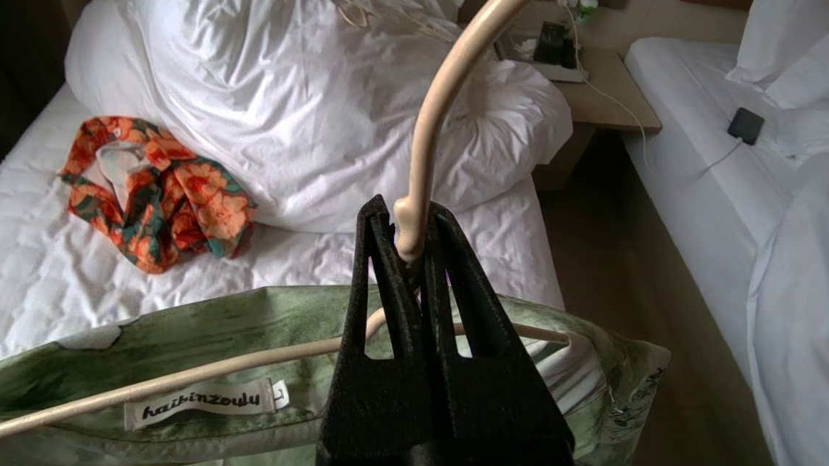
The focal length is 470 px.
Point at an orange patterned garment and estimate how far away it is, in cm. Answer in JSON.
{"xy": [184, 217], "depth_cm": 84.4}
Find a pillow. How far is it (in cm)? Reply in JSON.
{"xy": [793, 9], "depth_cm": 132.4}
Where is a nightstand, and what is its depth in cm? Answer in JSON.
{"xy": [599, 113], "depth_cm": 143.3}
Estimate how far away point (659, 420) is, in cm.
138.2
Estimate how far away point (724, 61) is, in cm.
153.5
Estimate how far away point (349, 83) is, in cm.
83.6
